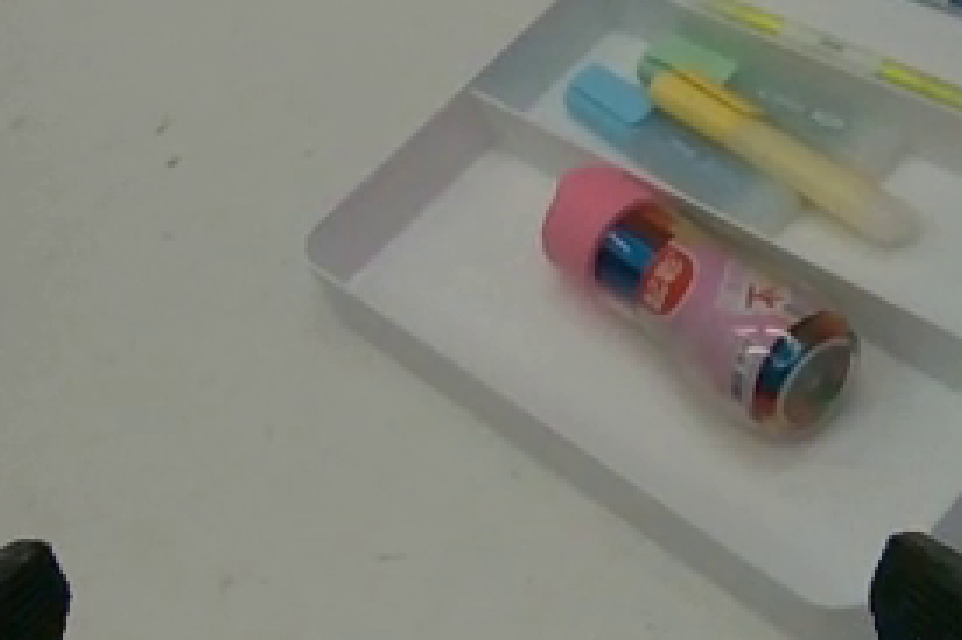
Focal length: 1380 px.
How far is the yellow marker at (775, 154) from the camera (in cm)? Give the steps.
Actual size ≈ 11.4 cm
Edge pixels: (660, 83), (910, 237)
Size in the image = √((910 - 660)² + (237 - 83)²) = 294 px
Distance = focal length · actual size / size in the image = 1380 · 11.4 / 294 = 53.5 cm
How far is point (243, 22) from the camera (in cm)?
68.4
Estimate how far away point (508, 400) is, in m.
0.47
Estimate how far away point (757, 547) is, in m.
0.44
